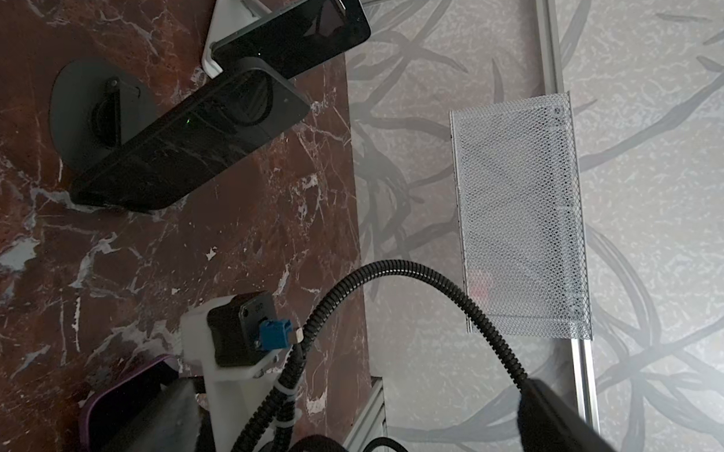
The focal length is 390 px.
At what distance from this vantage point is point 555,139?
1.978 ft

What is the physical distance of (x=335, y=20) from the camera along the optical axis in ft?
1.145

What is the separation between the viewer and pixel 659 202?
639 mm

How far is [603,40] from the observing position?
2.080 ft

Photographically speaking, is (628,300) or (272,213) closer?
(272,213)

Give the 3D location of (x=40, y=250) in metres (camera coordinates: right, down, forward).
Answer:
(-0.193, 0.013, 0.234)

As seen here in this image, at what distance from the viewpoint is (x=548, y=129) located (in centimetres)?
60.3

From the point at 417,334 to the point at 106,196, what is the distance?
647 millimetres

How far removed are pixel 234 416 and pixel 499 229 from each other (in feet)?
1.651

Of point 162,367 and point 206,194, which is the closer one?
point 162,367

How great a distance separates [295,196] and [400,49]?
0.402 metres

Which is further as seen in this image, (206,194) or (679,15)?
(679,15)

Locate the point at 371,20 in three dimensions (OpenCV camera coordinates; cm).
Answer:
(2.0, -39.6, 76.0)

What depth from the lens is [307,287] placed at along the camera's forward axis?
0.550 meters

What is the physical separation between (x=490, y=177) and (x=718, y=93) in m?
0.371

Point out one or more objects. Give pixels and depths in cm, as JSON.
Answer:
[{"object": "white stand", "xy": [228, 14], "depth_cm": 38.9}]

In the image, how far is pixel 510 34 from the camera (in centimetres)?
67.9

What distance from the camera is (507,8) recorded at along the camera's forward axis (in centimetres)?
67.5
